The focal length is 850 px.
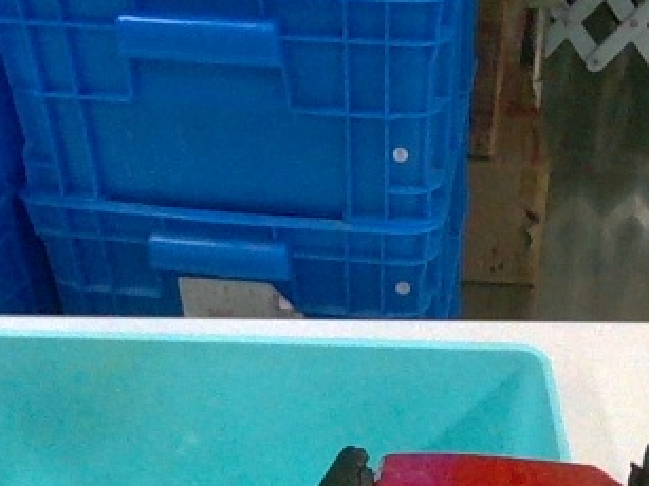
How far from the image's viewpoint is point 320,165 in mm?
597

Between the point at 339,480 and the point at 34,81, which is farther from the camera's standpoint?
the point at 34,81

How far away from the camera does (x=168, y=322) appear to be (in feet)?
1.920

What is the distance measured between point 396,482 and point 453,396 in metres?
0.306

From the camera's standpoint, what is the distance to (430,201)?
595 mm

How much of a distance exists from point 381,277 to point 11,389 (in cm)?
28.6

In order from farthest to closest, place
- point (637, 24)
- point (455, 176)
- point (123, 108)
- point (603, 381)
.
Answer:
point (637, 24)
point (455, 176)
point (123, 108)
point (603, 381)

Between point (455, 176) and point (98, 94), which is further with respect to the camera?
point (455, 176)

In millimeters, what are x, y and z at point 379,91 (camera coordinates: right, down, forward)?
(36, -97, 562)

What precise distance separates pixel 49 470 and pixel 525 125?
32.73 inches

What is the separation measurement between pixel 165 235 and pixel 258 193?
7.8 centimetres

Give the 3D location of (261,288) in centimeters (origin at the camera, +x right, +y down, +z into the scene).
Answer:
(-4.7, 3.5, 64.5)

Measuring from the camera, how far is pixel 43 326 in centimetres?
58.8

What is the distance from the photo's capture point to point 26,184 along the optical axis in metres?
0.671

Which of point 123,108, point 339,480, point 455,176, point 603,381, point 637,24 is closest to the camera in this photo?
point 339,480

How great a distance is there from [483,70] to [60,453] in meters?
0.692

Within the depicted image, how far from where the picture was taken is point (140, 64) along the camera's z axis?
0.586 meters

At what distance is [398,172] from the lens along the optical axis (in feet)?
1.925

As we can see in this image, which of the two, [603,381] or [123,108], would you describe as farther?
[123,108]

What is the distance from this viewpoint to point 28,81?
61.1cm

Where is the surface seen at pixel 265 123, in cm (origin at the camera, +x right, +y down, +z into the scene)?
(-3.9, -7.9, 58.9)

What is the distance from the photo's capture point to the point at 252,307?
0.657 m

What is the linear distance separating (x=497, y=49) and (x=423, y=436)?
2.167 ft
